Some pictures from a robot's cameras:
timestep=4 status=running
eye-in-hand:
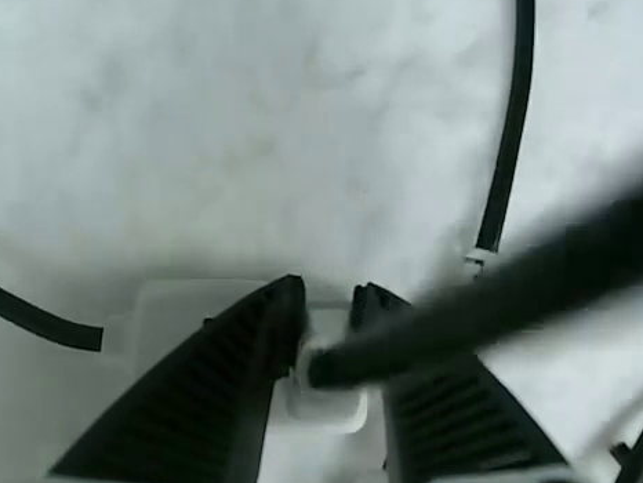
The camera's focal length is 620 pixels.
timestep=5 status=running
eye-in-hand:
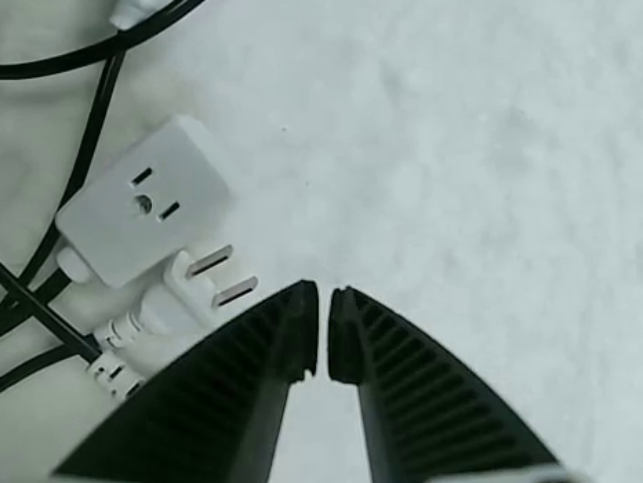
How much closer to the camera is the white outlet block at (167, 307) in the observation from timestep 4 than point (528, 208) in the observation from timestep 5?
5.6 centimetres
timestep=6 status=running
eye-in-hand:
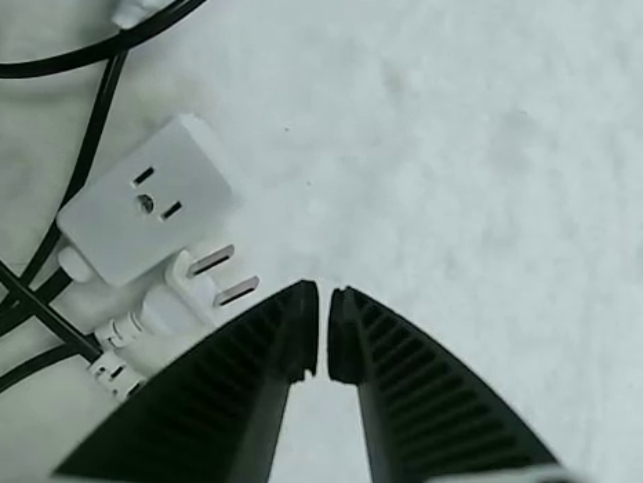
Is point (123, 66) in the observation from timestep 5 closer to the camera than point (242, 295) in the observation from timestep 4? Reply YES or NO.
NO
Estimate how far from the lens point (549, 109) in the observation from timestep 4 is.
13.7 centimetres
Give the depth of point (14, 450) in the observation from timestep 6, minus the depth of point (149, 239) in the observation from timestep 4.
6.5 centimetres
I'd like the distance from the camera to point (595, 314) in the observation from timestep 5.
19.5 centimetres
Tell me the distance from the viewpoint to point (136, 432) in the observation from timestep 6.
9.0 centimetres
